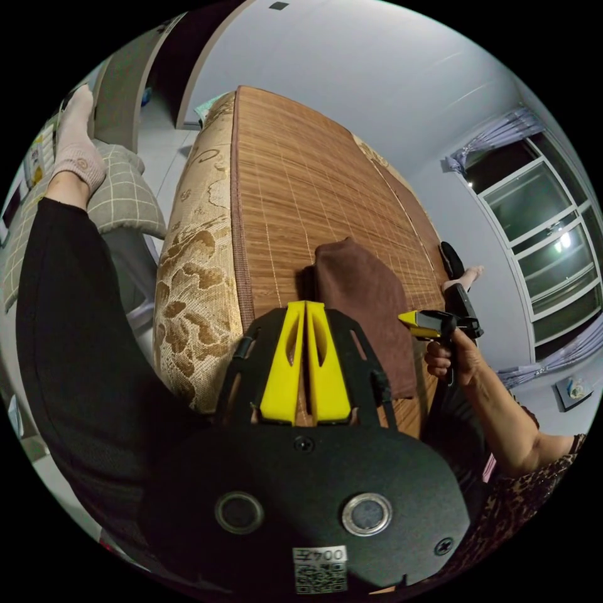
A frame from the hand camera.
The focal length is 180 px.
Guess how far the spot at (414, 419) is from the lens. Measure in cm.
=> ~32.5 centimetres
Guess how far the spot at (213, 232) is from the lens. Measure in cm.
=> ~20.9 centimetres
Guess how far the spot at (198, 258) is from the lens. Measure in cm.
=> ~19.6 centimetres
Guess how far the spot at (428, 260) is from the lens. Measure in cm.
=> ~69.7 centimetres
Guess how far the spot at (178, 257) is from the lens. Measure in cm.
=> ~19.9 centimetres
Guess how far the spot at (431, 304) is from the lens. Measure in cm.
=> ~55.5 centimetres
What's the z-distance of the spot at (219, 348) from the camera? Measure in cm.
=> ~17.6 centimetres
